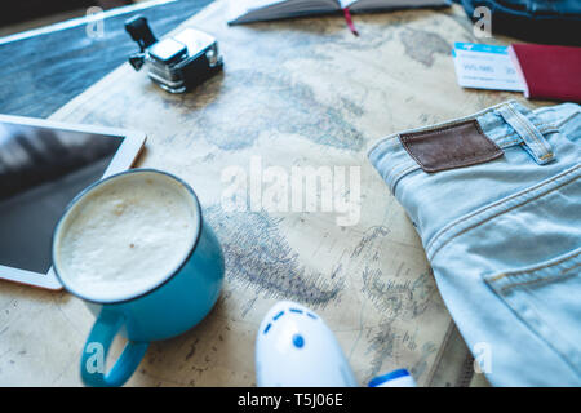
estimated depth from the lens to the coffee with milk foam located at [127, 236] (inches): 9.1
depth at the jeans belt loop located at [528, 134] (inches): 11.2
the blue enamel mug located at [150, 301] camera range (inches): 8.3
